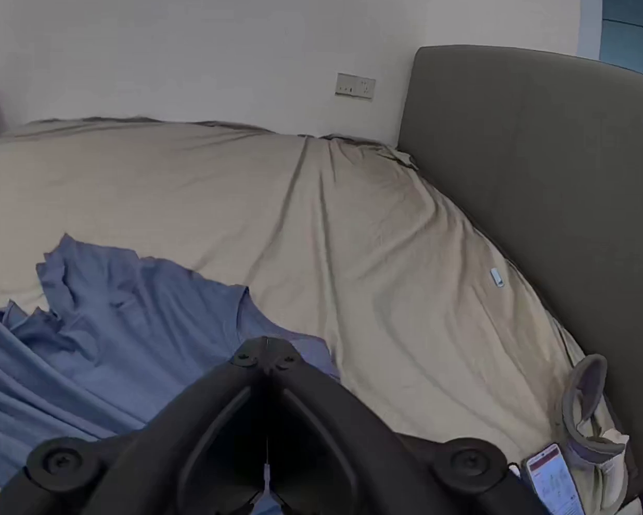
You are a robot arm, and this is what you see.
**Which one is more in the foreground, the spot at (x=163, y=362) or the spot at (x=168, y=302)?**
The spot at (x=163, y=362).

**camera to the spot at (x=170, y=30) distance pls**
~87.1 centimeters.

**am i right that the spot at (x=164, y=217) is further from camera than the spot at (x=308, y=200)
Reply YES or NO.**
NO.

**Order the spot at (x=194, y=409) and the spot at (x=358, y=140) by distance to the camera: which is closest?**
The spot at (x=194, y=409).

**Can you estimate how far the spot at (x=194, y=409) is from the spot at (x=164, y=217)?**
~54.9 centimeters.

**what's the real distance the spot at (x=168, y=302) to the spot at (x=163, y=362)**
~9.5 centimeters.

